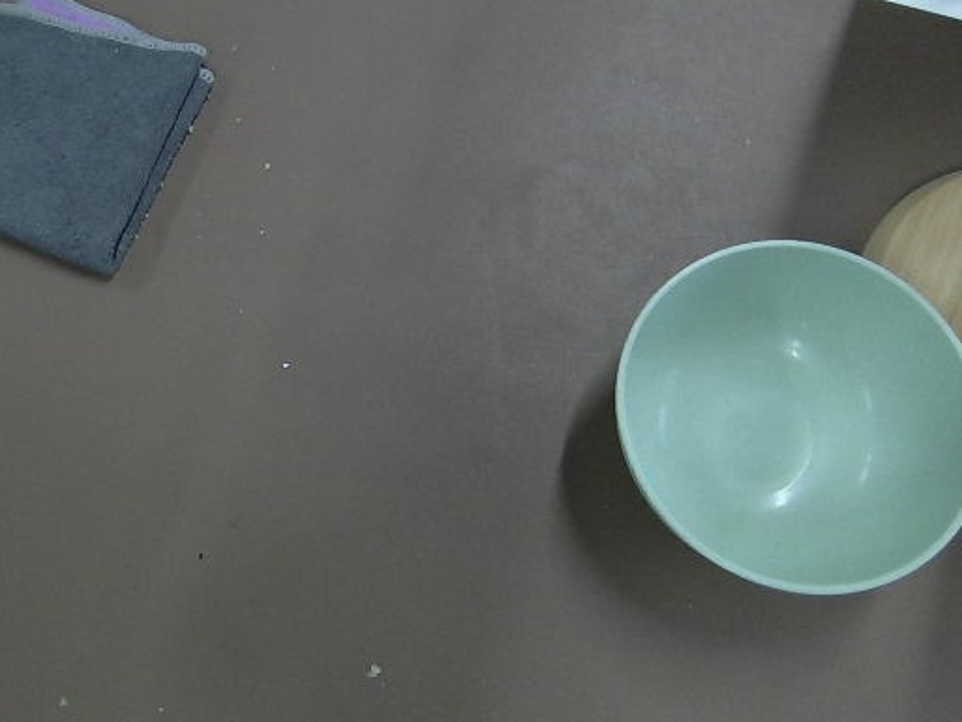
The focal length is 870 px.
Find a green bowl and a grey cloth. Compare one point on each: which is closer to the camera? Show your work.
Green bowl: at (788, 379), depth ≈ 37.2 cm
Grey cloth: at (51, 137), depth ≈ 43.2 cm
Depths: 37.2 < 43.2
Closer to the camera: green bowl
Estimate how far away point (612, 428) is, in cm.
38.5
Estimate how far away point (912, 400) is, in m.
0.343
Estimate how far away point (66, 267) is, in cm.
42.4
